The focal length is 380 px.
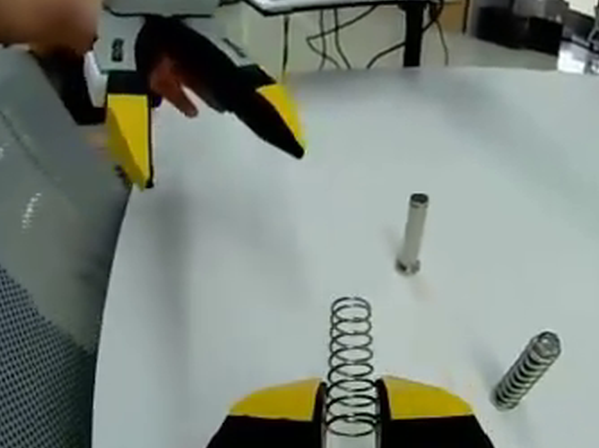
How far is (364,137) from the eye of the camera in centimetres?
39.9

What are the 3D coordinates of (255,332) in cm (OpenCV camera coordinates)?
(-2.6, 6.3, 21.6)

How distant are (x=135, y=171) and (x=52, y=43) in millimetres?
189

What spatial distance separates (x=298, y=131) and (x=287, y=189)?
0.405 ft

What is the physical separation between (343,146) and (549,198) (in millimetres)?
213

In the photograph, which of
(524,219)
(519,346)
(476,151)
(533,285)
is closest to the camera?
(519,346)

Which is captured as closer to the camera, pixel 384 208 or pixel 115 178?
pixel 384 208

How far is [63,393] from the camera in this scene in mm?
183

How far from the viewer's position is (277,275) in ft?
0.824

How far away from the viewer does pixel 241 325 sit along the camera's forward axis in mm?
220

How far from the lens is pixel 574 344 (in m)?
0.182

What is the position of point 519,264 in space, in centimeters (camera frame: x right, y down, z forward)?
(15.7, 3.0, 24.1)

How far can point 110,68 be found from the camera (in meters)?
0.174

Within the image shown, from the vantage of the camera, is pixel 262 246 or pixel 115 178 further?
pixel 115 178

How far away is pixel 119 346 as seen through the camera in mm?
208

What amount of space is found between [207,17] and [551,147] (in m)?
0.398

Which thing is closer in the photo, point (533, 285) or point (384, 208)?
point (533, 285)

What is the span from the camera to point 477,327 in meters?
0.206

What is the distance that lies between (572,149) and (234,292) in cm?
42.3

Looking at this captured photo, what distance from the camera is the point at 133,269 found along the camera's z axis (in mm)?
260

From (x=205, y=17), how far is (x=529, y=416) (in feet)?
1.020

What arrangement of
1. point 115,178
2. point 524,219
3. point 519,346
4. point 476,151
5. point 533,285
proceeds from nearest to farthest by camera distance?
1. point 519,346
2. point 533,285
3. point 524,219
4. point 115,178
5. point 476,151

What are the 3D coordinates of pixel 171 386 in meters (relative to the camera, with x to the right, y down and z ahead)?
(-0.072, 0.089, 0.188)
